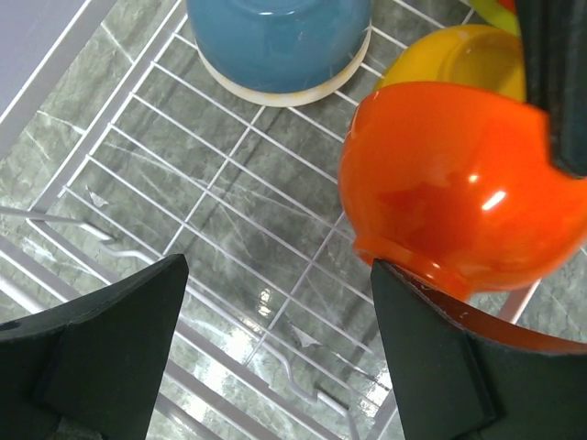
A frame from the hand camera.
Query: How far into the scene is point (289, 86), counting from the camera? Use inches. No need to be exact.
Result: 9
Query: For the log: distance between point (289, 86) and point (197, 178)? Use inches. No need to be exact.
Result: 4
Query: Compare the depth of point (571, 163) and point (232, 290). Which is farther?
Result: point (232, 290)
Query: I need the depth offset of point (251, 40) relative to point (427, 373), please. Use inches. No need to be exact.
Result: 4
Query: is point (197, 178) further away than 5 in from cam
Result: yep
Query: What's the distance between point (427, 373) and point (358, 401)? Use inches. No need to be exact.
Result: 8
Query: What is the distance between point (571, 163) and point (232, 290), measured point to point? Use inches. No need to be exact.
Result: 9
